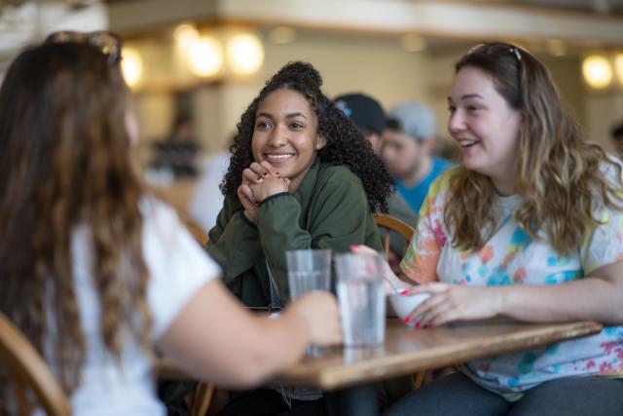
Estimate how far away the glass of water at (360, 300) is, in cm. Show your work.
Edges: (357, 253), (365, 347)
Real span ≈ 14.0 cm
Apparent span = sqrt((365 - 357)^2 + (347 - 253)^2) = 94 px
Focal length ≈ 1370 px
Depth = focal length * real span / apparent span = 1370 * 14.0 / 94 = 204.0 cm
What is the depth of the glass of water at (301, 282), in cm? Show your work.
Edges: (308, 249), (308, 354)
Real span ≈ 16.1 cm
Apparent span = 354 - 249 = 105 px
Depth = focal length * real span / apparent span = 1370 * 16.1 / 105 = 210.1 cm
